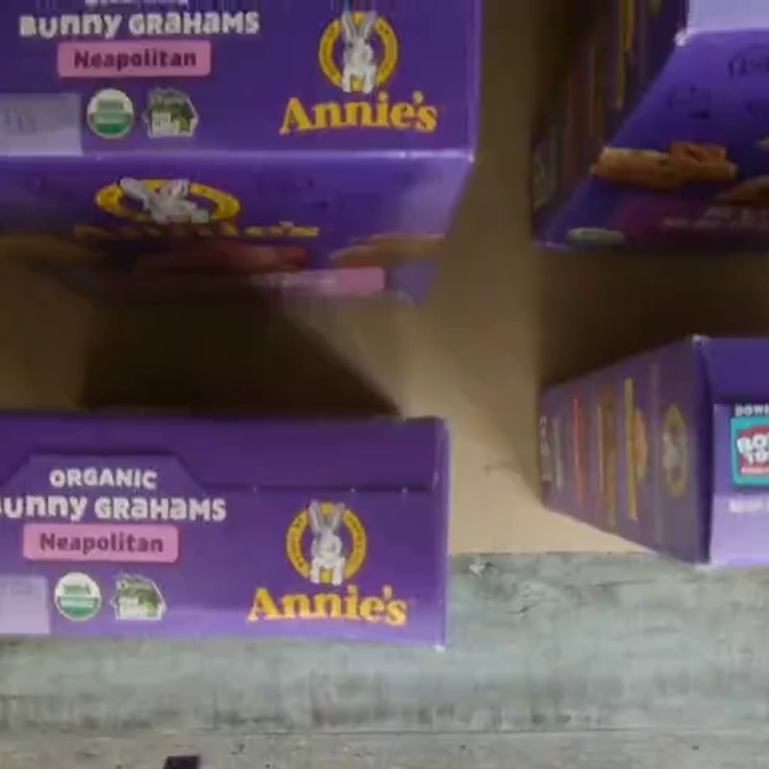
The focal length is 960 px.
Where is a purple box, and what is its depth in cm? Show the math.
Location: (63, 524)
Opposite edges: (114, 635), (118, 418)
Apparent size = sqrt((118 - 114)**2 + (635 - 418)**2) = 217 px
True size ~ 4.3 cm
Depth = focal length * true size / apparent size = 960 * 4.3 / 217 = 19.0 cm
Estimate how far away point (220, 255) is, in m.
0.283
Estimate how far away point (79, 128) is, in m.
0.197
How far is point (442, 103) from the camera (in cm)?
18.9
